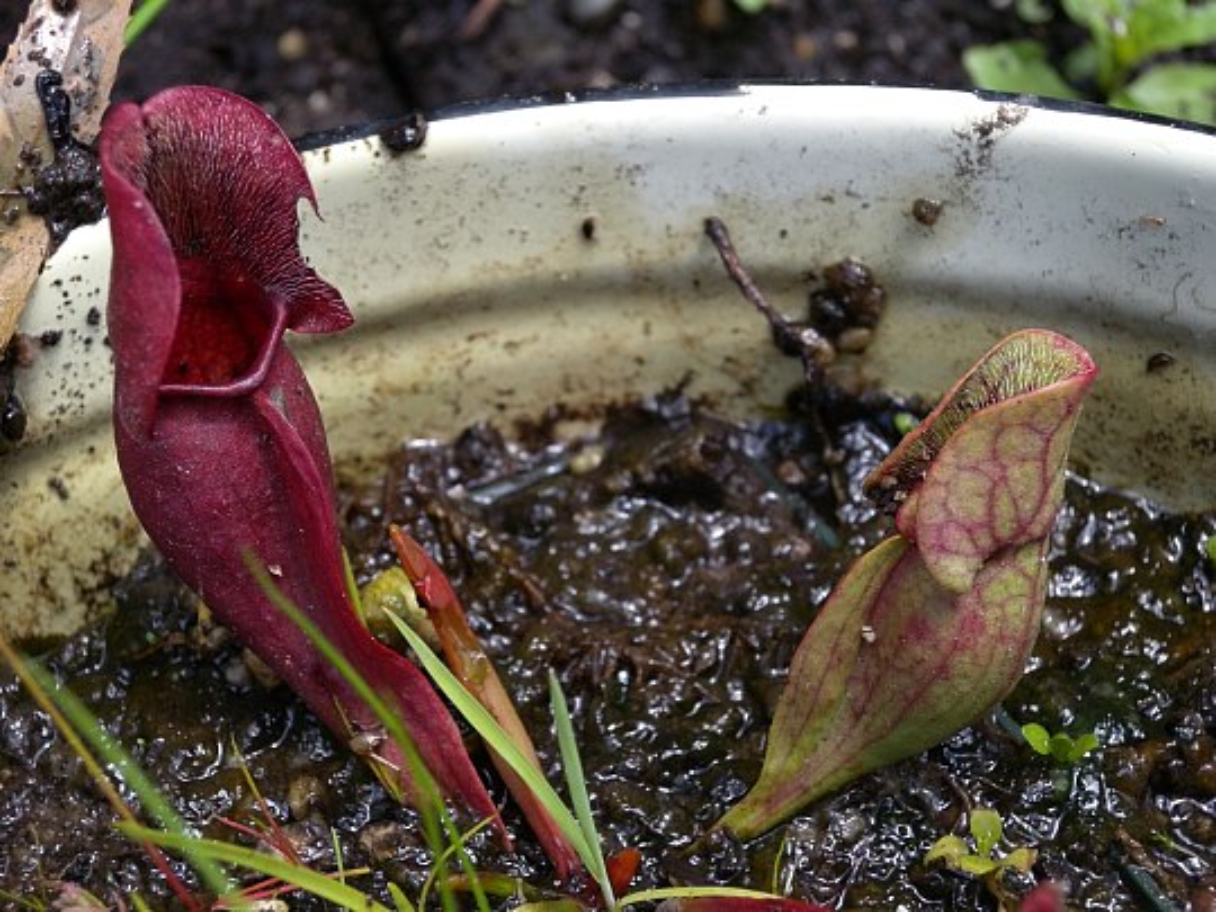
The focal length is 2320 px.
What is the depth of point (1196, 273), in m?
0.41
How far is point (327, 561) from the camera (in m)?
0.37
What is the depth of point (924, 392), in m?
0.45
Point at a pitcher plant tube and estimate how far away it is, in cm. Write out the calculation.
Pixel: (244, 406)
Edge pixels: (149, 102), (406, 791)
Apparent span = √((406 − 149)² + (791 − 102)²) = 735 px
True span ≈ 11.5 cm
Distance = focal length × true span ÷ apparent span = 2320 × 11.5 ÷ 735 = 36.3 cm
